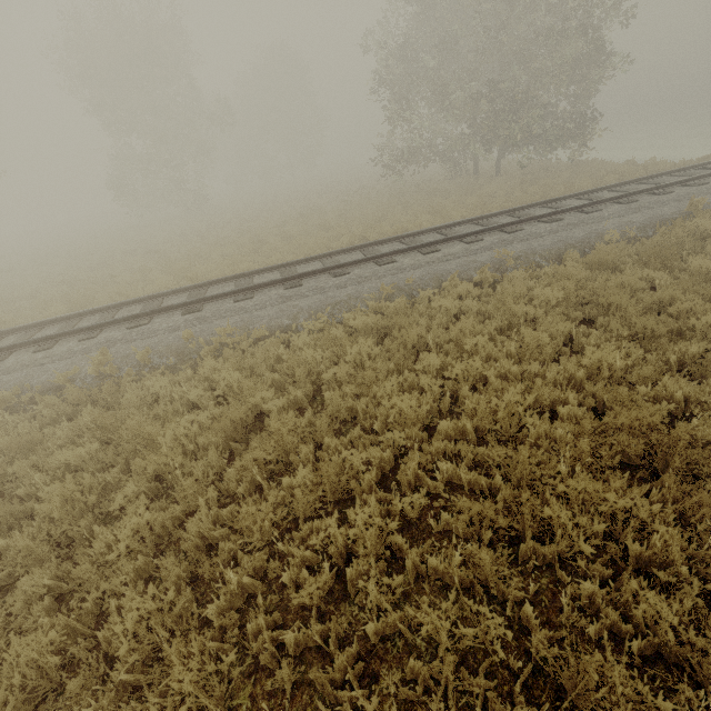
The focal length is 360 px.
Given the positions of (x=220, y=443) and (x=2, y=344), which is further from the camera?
(x=2, y=344)

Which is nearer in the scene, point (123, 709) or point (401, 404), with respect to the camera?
point (123, 709)

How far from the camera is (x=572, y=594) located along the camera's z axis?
10.7ft

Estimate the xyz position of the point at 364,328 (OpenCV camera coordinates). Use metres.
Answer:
(0.20, -0.59, 7.67)

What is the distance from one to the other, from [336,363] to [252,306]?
336 cm

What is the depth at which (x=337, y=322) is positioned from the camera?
8594mm

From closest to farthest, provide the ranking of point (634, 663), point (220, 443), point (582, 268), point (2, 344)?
point (634, 663) → point (220, 443) → point (582, 268) → point (2, 344)

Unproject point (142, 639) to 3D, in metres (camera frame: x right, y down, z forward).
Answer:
(-2.01, 2.68, 3.36)

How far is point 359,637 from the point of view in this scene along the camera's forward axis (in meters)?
3.27

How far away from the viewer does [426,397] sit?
5.41 m

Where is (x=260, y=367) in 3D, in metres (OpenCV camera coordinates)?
(-1.93, 0.24, 7.22)

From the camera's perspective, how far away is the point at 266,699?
3000 millimetres

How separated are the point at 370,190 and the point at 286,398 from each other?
75.0ft

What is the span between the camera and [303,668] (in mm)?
2922

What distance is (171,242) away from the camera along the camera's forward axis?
21.4 metres

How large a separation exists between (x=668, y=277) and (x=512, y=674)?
8.39 metres

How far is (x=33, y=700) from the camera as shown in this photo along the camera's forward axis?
3238mm

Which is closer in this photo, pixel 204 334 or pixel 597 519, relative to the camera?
pixel 597 519

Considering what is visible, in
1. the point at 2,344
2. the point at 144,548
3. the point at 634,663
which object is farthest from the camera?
the point at 2,344

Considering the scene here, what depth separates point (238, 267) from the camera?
13406 mm
